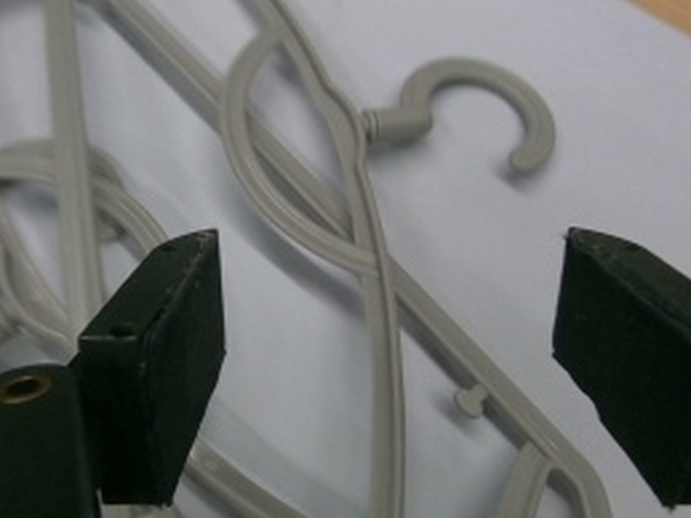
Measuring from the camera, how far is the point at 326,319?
0.665 feet

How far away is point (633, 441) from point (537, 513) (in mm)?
113

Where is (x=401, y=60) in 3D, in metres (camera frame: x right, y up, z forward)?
(0.025, 0.088, 0.252)

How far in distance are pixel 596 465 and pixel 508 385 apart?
0.037m

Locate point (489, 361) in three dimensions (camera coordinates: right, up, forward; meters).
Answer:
(0.047, -0.034, 0.192)

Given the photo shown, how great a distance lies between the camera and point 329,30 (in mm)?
257

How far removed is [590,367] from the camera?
9.3cm

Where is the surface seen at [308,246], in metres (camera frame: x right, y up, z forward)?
(-0.013, 0.004, 0.203)

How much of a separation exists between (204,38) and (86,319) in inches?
5.35

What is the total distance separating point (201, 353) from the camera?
89 mm

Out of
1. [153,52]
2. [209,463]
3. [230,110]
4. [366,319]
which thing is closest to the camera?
[209,463]

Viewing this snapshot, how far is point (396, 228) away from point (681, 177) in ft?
0.394

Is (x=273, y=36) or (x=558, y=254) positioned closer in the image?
(x=558, y=254)

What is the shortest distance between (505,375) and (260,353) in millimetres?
81

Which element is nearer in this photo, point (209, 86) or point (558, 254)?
point (558, 254)

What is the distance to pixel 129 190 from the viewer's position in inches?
8.65

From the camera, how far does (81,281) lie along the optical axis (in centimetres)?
19.1

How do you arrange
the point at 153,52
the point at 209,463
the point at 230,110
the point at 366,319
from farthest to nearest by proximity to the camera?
the point at 153,52 > the point at 230,110 > the point at 366,319 > the point at 209,463

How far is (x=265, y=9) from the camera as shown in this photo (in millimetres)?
256

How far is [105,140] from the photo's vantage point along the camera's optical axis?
0.228 metres

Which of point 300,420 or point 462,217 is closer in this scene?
point 300,420

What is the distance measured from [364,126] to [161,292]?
0.521 ft

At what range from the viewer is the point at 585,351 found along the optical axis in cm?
9.4
